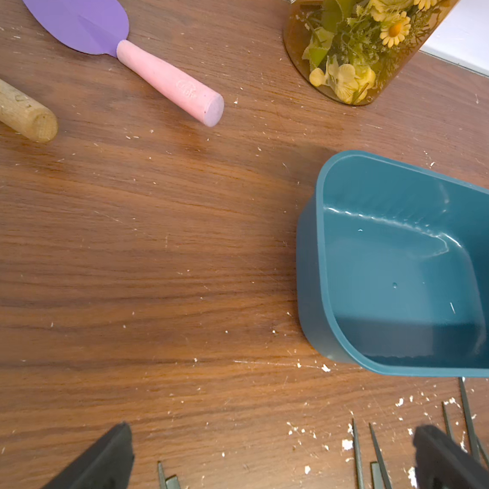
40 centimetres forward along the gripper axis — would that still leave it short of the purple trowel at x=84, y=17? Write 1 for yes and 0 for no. 0
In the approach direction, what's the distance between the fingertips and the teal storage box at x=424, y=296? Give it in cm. Around 19.3 centimetres forward.
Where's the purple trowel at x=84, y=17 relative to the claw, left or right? Pretty sure it's left.
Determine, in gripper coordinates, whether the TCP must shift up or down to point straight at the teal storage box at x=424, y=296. Shift down.
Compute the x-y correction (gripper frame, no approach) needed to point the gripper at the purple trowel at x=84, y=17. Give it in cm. Shift 16.0 centimetres to the left and 15.6 centimetres up.
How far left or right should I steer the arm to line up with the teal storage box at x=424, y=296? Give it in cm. Roughly 16.1 centimetres to the right.
